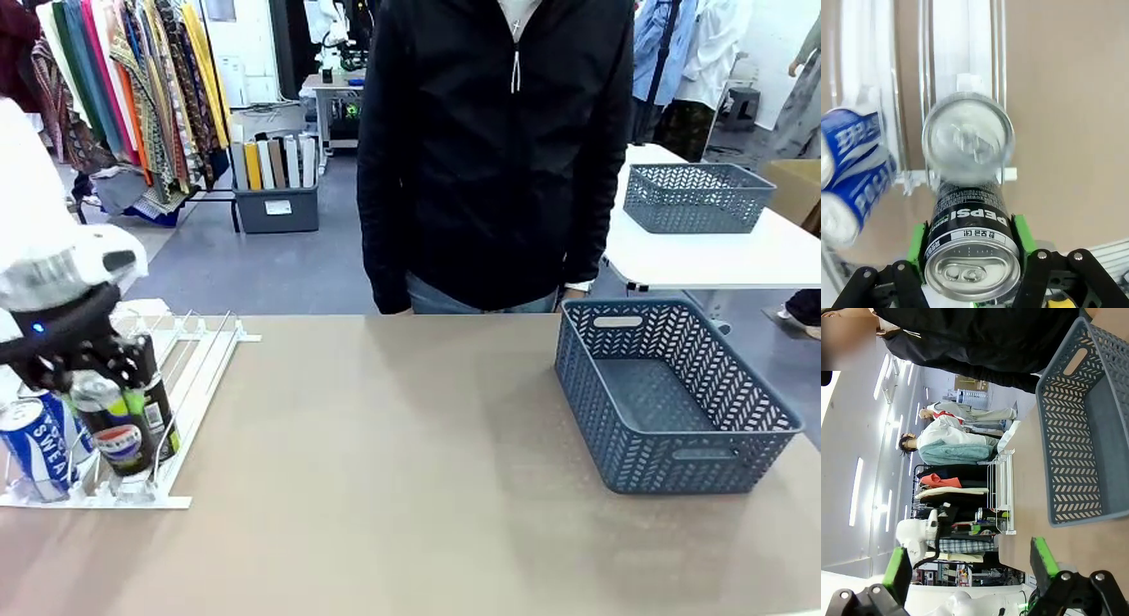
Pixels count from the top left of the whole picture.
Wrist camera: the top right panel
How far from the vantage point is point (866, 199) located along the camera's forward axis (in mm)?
180

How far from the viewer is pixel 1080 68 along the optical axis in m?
0.265

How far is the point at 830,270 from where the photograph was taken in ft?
4.557

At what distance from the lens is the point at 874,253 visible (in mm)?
331

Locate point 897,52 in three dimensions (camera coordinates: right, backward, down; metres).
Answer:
(-0.090, -0.244, -0.120)

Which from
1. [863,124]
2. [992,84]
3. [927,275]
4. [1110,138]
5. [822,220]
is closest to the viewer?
[927,275]

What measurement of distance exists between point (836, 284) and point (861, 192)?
1897mm

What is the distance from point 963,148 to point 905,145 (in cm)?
16.4

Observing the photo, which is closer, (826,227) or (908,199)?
(826,227)

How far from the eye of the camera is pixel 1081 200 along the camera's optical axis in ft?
1.058

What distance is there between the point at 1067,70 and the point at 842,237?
30.3 centimetres

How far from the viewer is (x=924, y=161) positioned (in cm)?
28.8

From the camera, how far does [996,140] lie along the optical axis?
13.7 centimetres

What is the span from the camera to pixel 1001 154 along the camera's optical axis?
14.0cm

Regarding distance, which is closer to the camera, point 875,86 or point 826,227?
point 826,227

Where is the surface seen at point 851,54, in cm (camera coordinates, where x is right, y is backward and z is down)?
(-14.9, -23.8, -12.4)

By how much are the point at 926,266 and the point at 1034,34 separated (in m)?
0.266
